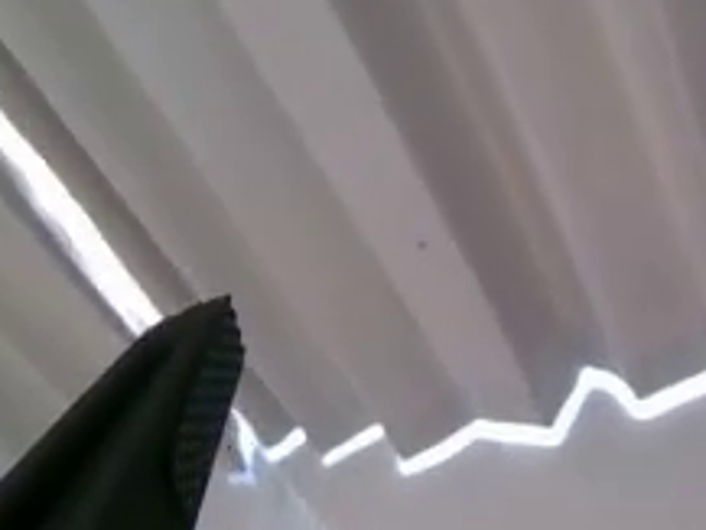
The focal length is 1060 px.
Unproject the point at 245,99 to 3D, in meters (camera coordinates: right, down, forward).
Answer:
(-0.116, -0.183, 1.262)

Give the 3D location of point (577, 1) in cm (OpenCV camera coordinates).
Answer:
(23.2, -27.2, 110.4)

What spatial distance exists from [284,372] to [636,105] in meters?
0.67

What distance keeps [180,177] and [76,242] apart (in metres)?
0.23

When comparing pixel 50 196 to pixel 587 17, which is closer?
pixel 587 17

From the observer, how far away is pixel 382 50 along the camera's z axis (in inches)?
46.74

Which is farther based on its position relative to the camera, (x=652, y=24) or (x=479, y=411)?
(x=479, y=411)

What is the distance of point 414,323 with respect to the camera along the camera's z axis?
1.45 meters

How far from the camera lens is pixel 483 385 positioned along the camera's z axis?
147.6 cm

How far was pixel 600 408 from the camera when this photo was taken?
57.55 inches

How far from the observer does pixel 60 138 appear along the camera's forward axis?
1.39 m

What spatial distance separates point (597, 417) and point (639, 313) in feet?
0.57

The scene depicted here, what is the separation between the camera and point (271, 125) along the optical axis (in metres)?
1.28

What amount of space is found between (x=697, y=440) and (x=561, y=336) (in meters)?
0.24

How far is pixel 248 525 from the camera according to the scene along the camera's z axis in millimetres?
1605

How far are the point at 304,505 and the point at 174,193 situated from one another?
502 millimetres

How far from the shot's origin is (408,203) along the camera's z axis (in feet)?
4.27

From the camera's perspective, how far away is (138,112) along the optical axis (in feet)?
4.31

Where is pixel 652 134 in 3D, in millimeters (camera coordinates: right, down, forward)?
(336, -147, 1179)

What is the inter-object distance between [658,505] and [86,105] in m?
0.84
